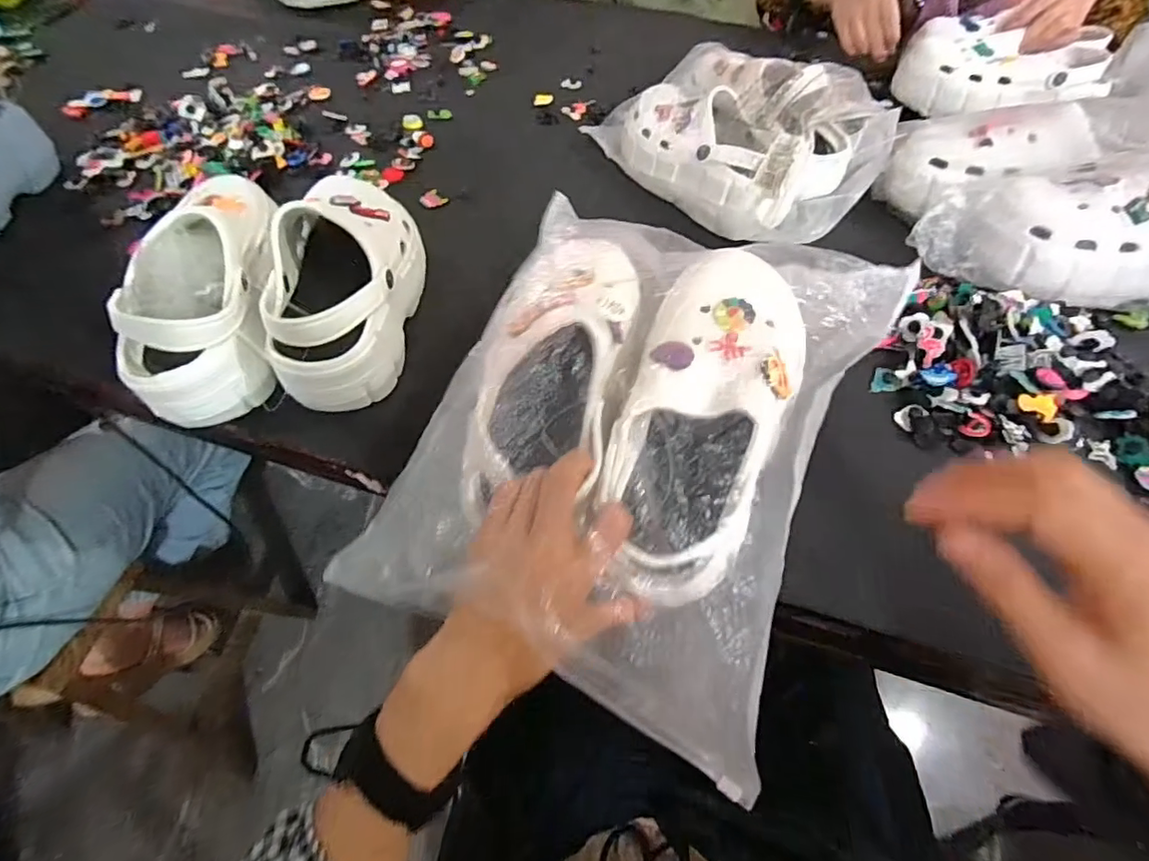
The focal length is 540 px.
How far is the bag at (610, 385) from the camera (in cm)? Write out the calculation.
Edge pixels: (914, 261), (655, 739)
Actual span ≈ 36.2 cm
Span in the image = √((914 − 655)² + (739 − 261)²) = 544 px
Depth = focal length × actual span ÷ span in the image = 540 × 36.2 ÷ 544 = 35.9 cm
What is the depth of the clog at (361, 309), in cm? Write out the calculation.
Edge pixels: (341, 174), (341, 412)
Actual span ≈ 20.7 cm
Span in the image = 412 − 174 = 238 px
Depth = focal length × actual span ÷ span in the image = 540 × 20.7 ÷ 238 = 47.0 cm
